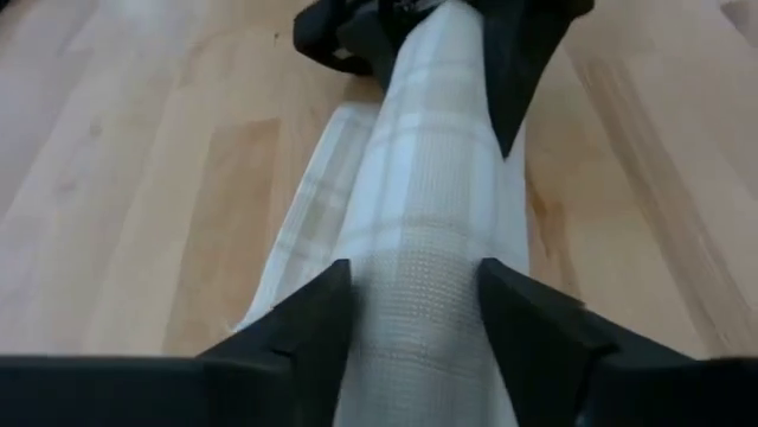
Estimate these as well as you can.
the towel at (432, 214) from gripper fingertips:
2 centimeters
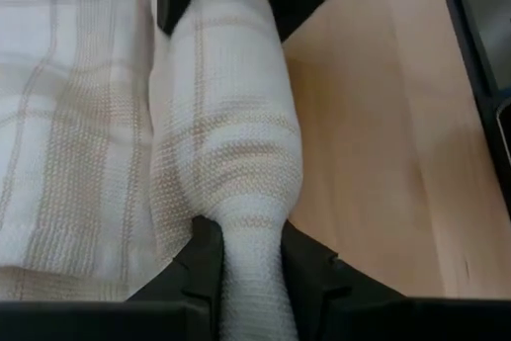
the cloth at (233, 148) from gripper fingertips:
3 centimeters
